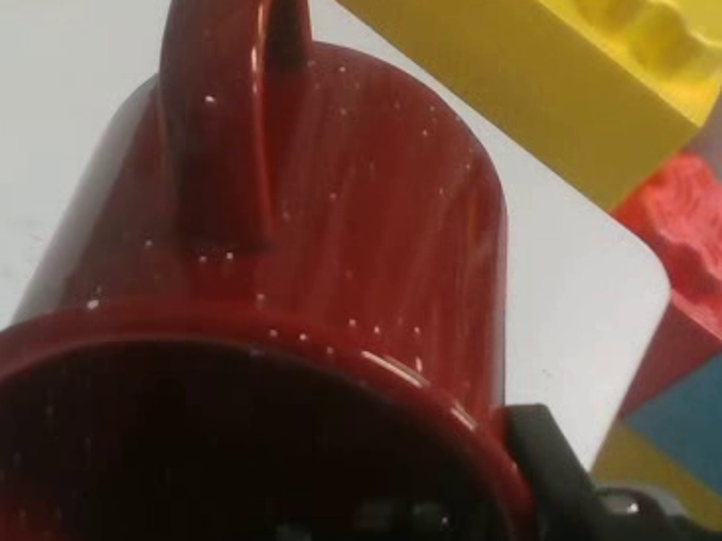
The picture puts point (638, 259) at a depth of 65 cm.
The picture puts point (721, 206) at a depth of 106 cm.
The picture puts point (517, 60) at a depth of 92 cm.
